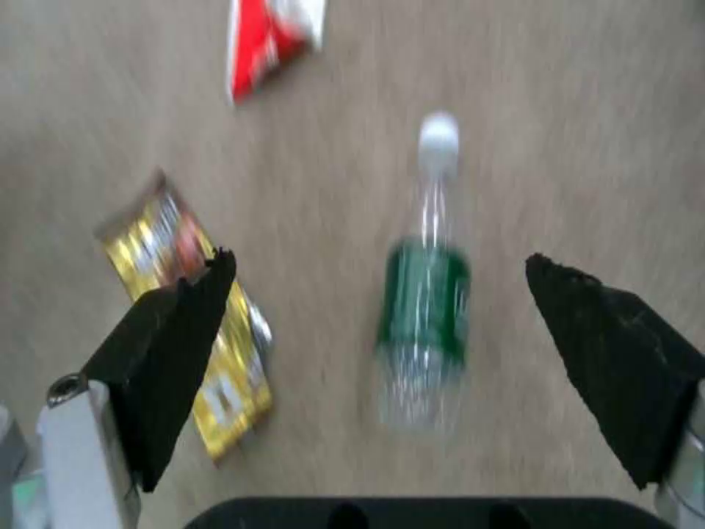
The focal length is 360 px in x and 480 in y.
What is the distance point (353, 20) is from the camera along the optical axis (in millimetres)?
362

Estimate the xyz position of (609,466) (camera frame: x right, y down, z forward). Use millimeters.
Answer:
(169, 99, 233)

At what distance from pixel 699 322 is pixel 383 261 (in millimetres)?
224

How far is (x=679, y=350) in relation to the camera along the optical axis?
73 millimetres

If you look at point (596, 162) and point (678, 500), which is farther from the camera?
point (596, 162)

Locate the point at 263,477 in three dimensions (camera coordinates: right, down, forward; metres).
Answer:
(-0.066, 0.117, 0.261)

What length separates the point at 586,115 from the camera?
11.84 inches

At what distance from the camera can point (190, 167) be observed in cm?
34.4

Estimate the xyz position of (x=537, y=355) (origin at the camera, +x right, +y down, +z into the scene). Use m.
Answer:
(0.134, 0.049, 0.257)

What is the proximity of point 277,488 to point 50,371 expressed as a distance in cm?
22.5

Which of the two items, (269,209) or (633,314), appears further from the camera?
(269,209)

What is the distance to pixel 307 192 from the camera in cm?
31.8

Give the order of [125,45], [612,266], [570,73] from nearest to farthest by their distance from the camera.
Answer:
[612,266] < [570,73] < [125,45]

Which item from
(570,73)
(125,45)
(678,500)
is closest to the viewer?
(678,500)

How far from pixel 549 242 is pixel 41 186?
19.21 inches

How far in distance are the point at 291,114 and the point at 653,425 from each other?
325 millimetres

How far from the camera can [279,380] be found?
27.8cm

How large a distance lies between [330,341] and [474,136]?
0.182m

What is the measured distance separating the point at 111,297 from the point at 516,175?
0.365 m

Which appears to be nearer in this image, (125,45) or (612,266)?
(612,266)

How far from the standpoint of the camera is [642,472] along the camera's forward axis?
0.076 meters

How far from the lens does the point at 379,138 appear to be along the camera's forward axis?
0.322 metres

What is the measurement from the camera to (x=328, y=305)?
288mm
